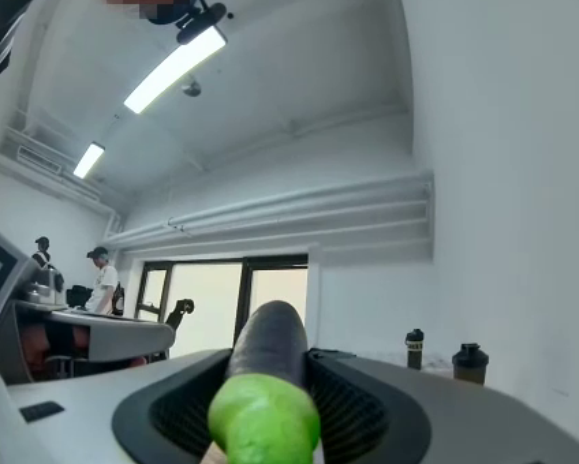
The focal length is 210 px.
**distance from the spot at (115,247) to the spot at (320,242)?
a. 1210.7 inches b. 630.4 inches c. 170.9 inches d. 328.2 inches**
c

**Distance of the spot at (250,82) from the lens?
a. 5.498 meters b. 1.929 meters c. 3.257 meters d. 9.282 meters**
b

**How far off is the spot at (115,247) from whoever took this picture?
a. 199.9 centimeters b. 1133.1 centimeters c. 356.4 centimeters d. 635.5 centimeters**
c

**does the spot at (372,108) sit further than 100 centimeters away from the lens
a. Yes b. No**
a

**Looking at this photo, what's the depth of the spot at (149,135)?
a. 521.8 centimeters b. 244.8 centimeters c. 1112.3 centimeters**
b

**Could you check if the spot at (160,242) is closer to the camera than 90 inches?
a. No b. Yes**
a

